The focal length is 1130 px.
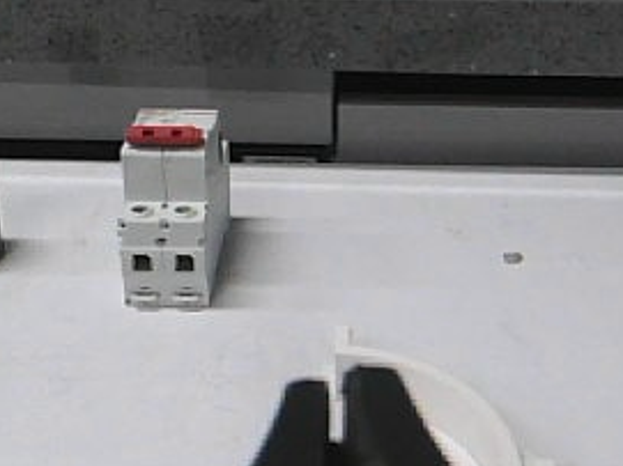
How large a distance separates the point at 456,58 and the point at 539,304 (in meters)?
0.132

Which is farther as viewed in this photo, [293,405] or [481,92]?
[481,92]

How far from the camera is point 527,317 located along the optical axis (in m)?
0.466

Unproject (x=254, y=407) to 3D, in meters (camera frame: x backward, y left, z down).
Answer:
(-0.420, 0.021, 0.063)

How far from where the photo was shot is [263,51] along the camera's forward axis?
0.545 meters

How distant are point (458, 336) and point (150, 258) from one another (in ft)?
0.420

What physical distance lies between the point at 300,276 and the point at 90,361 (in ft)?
0.327

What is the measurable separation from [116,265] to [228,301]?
61mm

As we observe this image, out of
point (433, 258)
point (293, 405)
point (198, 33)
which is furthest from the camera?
point (198, 33)

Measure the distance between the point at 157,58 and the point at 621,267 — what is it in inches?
9.48

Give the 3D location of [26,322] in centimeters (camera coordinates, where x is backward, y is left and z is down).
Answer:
(-46.9, 11.6, 3.6)

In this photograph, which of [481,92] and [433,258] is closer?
[433,258]

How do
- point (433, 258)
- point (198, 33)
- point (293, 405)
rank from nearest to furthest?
1. point (293, 405)
2. point (433, 258)
3. point (198, 33)

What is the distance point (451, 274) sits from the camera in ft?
1.629

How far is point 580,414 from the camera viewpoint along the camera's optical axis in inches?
16.32

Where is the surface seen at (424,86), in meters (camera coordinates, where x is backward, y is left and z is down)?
(-0.575, -0.058, -0.075)

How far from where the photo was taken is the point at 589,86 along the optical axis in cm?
56.8

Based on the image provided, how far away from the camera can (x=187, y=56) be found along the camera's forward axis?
0.550m

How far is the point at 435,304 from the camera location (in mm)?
477

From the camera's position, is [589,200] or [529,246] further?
[589,200]

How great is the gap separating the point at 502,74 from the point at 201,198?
0.173m

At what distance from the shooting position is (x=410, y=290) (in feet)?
1.595

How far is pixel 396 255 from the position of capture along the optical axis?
51.0 cm
